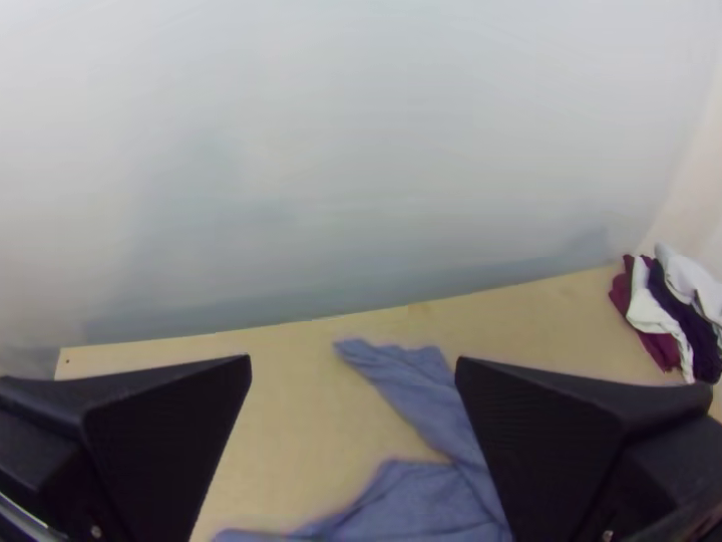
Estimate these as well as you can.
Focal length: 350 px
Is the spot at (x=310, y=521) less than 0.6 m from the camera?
Yes.
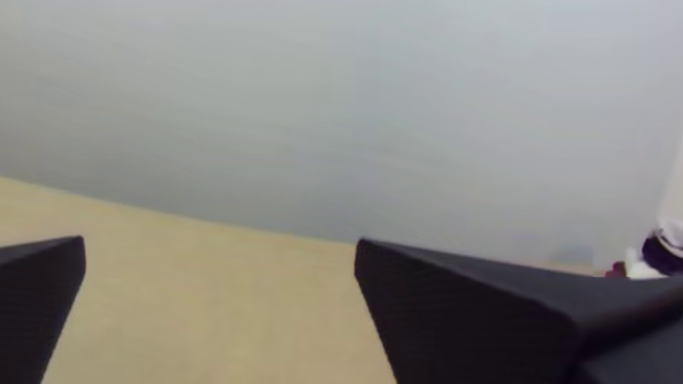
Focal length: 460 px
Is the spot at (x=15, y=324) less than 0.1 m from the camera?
Yes.
